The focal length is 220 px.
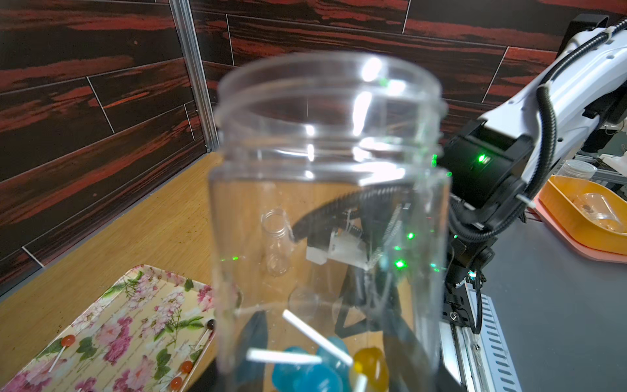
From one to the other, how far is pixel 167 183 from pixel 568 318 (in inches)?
38.26

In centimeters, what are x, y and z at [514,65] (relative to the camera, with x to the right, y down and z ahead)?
(44.0, -28.6, 50.0)

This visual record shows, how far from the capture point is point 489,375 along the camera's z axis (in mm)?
340

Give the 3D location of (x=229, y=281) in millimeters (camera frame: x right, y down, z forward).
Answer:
(-37, 31, 88)

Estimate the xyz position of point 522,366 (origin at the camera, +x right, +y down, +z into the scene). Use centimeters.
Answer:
(32.4, 25.3, 35.3)

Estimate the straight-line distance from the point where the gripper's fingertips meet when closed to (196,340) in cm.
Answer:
34.8

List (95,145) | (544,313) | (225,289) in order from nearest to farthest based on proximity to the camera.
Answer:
(225,289) < (544,313) < (95,145)

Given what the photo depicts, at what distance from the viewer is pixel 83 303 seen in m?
0.365

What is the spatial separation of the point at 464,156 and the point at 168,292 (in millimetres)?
492

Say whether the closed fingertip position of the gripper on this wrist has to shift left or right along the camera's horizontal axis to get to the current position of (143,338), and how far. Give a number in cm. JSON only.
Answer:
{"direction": "left", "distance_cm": 27.2}

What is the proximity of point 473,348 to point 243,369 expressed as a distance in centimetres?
45.5

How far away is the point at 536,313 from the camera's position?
423mm

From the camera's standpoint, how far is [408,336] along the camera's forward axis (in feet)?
0.259

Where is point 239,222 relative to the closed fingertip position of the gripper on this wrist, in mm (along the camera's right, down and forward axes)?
(-34, -41, -5)

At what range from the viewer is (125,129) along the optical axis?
51.0 centimetres

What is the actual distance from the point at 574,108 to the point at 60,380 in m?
0.683

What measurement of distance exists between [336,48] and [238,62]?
287 millimetres

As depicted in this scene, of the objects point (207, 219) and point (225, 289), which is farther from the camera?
point (207, 219)

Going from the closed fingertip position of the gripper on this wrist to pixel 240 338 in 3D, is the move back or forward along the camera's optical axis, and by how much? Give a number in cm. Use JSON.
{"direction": "back", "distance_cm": 3.1}

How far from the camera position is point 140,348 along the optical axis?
0.324m

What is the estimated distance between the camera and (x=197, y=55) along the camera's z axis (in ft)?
2.074

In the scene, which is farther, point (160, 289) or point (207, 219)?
point (207, 219)

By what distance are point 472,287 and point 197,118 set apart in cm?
86.1

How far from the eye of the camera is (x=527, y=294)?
45.2cm

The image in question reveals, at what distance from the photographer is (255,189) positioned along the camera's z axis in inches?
3.49

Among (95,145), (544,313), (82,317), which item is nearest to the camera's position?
(82,317)
